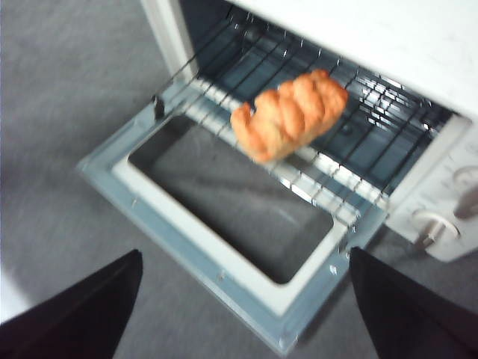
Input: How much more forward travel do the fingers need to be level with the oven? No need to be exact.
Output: It's 217 millimeters.
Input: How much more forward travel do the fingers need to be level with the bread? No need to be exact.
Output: It's 182 millimeters.
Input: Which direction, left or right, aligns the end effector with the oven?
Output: Right for the oven.
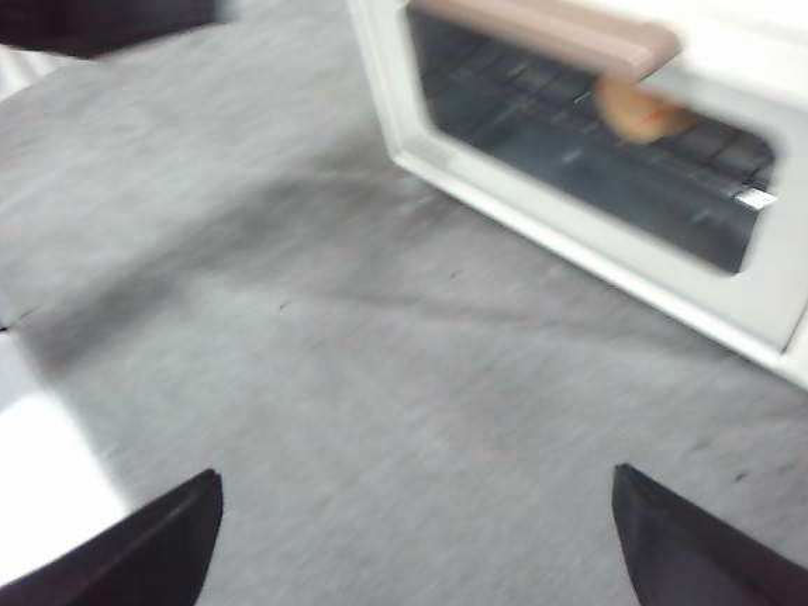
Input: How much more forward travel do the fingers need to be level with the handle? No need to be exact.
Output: It's 172 millimeters.
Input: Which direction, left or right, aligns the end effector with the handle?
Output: Right for the handle.
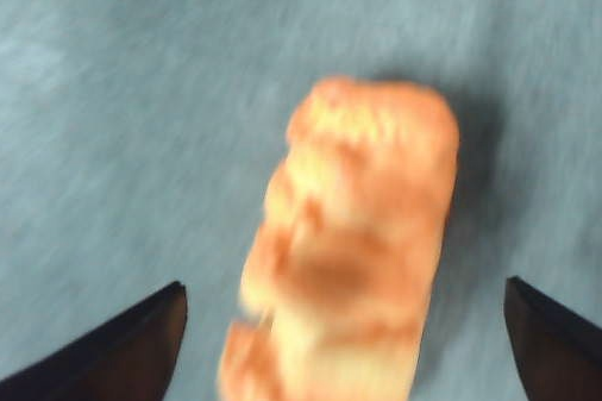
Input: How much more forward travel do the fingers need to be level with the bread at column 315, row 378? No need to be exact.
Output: It's 11 millimeters.
